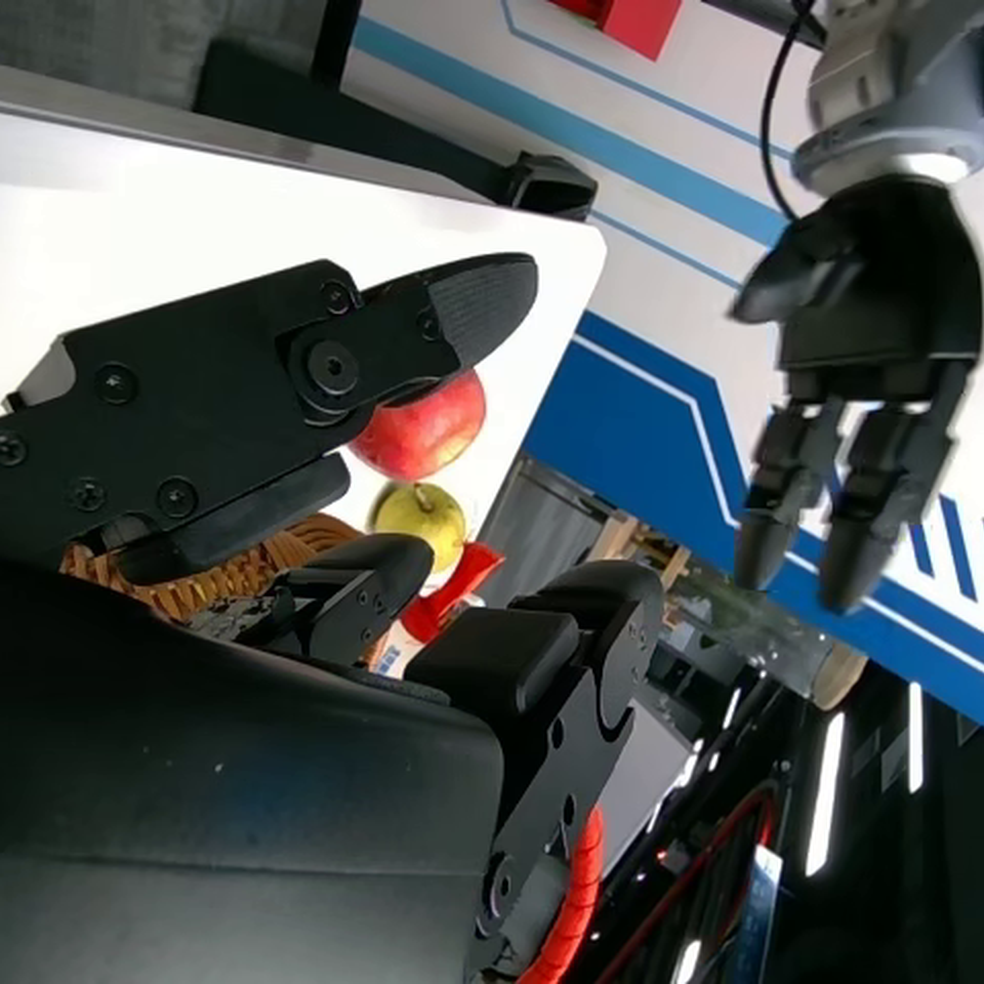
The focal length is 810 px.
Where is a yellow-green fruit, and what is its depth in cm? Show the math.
Pixel: (425, 511)
Endpoints: (389, 495), (462, 547)
Apparent size = √((462 - 389)² + (547 - 495)²) = 90 px
True size ≈ 6.2 cm
Depth = focal length · true size / apparent size = 810 · 6.2 / 90 = 55.8 cm
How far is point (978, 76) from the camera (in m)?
0.282
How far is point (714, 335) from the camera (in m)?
1.015
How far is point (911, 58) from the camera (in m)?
0.281
